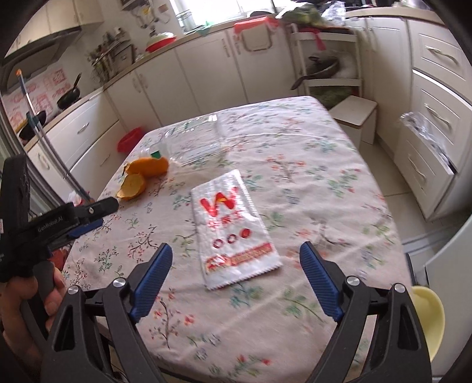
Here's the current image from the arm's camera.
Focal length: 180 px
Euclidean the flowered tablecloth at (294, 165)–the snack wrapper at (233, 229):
11.7 cm
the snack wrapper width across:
7.0 cm
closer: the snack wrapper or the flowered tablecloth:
the snack wrapper
